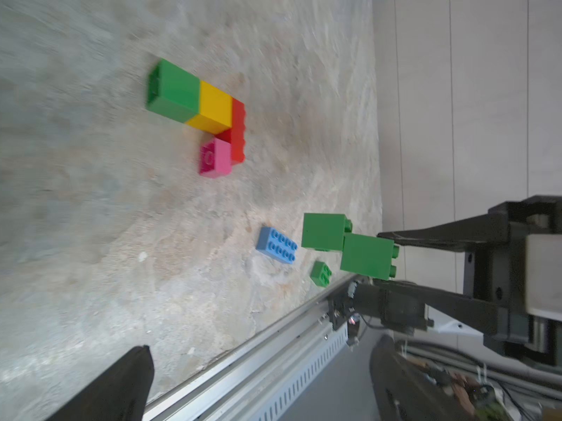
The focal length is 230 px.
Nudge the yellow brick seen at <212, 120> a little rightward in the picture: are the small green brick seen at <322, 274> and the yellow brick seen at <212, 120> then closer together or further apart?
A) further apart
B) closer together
B)

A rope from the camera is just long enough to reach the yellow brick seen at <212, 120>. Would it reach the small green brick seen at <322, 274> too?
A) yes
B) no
B)

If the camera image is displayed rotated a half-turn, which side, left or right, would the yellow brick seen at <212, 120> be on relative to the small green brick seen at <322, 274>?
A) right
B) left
A)

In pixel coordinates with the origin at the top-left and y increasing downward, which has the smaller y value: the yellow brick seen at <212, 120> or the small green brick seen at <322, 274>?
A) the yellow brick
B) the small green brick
A)

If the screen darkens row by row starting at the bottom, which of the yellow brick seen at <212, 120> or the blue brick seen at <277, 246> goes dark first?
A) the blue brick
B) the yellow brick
A)

